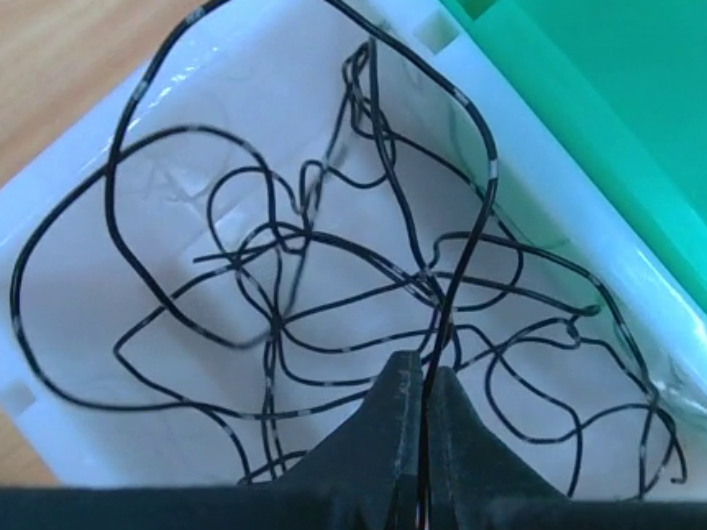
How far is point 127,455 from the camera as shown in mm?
153

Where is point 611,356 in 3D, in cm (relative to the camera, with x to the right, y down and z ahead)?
(7.5, 2.7, 20.0)

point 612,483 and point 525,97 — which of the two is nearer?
point 525,97

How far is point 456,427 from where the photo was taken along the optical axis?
102 millimetres

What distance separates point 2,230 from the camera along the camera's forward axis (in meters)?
0.152

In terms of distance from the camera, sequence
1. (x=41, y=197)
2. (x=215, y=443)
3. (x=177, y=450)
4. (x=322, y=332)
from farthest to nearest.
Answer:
(x=322, y=332) → (x=215, y=443) → (x=177, y=450) → (x=41, y=197)

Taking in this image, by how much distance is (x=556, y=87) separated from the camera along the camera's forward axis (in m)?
0.132

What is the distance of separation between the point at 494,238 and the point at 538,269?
0.017m

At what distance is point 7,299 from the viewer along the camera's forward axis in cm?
15.7

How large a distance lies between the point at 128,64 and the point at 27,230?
0.098 metres

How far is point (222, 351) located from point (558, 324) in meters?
0.101

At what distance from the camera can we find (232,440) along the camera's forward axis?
0.204 meters

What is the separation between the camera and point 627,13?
20.4 cm

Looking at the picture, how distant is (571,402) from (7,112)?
7.82 inches

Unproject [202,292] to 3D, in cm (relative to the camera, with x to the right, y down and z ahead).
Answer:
(-4.5, 0.9, 21.9)

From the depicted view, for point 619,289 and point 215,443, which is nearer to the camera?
point 619,289

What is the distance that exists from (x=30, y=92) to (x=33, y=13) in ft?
0.083

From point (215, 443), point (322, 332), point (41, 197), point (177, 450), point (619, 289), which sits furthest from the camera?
point (322, 332)

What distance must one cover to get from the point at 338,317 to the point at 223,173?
0.178 feet

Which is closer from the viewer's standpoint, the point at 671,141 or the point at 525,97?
the point at 525,97

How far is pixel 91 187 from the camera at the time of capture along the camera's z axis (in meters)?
0.154

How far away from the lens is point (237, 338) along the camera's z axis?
0.218 m

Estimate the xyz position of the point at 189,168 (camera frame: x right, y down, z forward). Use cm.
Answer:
(-3.9, -2.3, 17.6)
